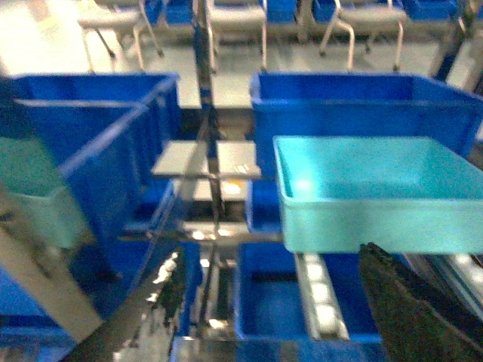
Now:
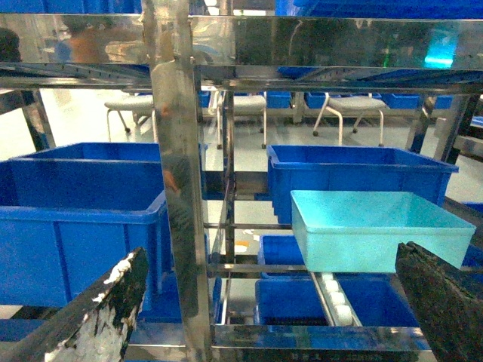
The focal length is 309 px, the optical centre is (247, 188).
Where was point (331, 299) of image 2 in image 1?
[312, 294]
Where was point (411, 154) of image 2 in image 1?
[435, 85]
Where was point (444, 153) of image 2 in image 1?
[479, 80]
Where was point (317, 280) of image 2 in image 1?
[299, 262]
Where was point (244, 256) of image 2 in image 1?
[232, 202]
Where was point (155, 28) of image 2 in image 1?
out of view
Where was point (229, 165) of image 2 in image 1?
[207, 101]
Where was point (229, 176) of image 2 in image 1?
[208, 115]
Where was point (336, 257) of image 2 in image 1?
[322, 237]
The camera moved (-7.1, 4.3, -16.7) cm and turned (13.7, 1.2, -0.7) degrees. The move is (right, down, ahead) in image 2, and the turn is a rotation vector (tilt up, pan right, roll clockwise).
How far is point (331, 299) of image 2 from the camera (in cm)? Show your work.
Match in image 1: (312, 294)
Lens distortion: small
Without the rotation = (312, 294) rotated by (-13.7, -1.2, 0.7) degrees = (311, 386)
Disparity in y = 386 - 299 = 87 px
Pixels from centre = 386 - 188 = 198 px
Depth = (focal length × move down - pixels from centre × move ahead) / disparity = (309 × 4.3 - 198 × (-16.7)) / 87 = (1328.7 - (-3306.6)) / 87 = 4635.3 / 87 = 53.3 cm
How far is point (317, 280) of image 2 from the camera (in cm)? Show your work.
Match in image 1: (299, 262)
Lens distortion: small
Without the rotation = (299, 262) rotated by (-13.7, -1.2, 0.7) degrees = (295, 347)
Disparity in y = 347 - 280 = 67 px
Pixels from centre = 347 - 188 = 159 px
Depth = (focal length × move down - pixels from centre × move ahead) / disparity = (309 × 4.3 - 159 × (-16.7)) / 67 = (1328.7 - (-2655.3)) / 67 = 3984 / 67 = 59.5 cm
